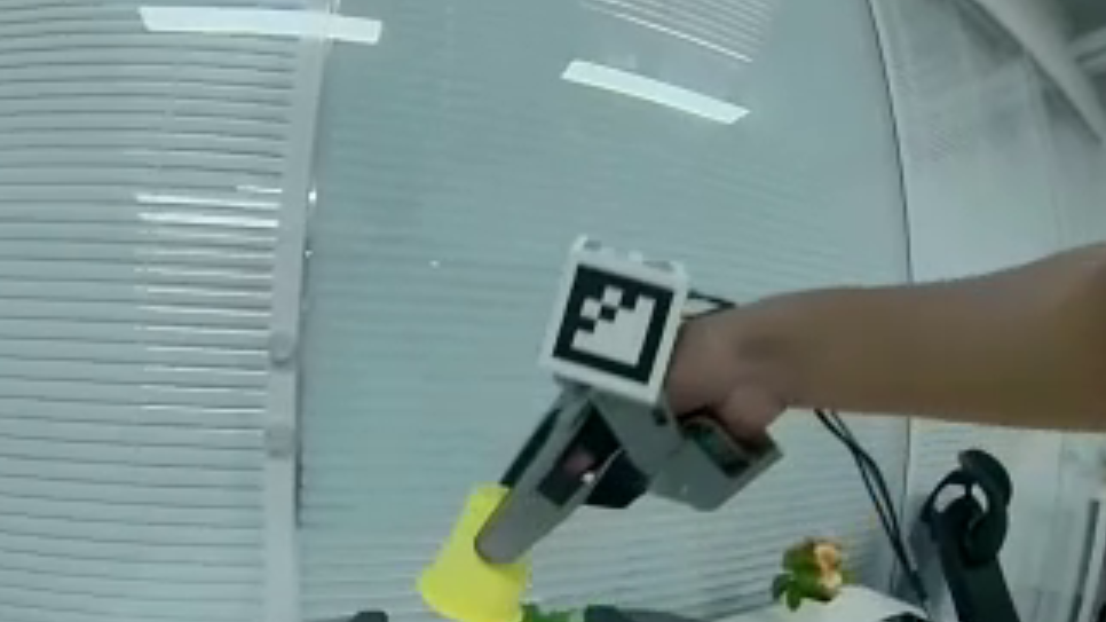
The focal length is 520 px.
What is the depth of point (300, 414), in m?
0.549
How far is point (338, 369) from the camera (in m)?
0.563
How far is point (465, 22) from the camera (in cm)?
61.4
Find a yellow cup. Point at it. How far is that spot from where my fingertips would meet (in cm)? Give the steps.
Where the fingertips would meet: pixel (514, 599), depth ~ 11.0 cm
Yellow cup: pixel (472, 565), depth ~ 30.1 cm
Ahead = object depth - fingertip depth = 30.1 - 11.0 = 19.1 cm
Right of the fingertips ~ -1.2 cm
Down from the fingertips ~ 7.0 cm
Total distance = sqrt(ahead**2 + right**2 + down**2) = sqrt(19.1**2 + (-1.2)**2 + 7.0**2) = 20.4 cm
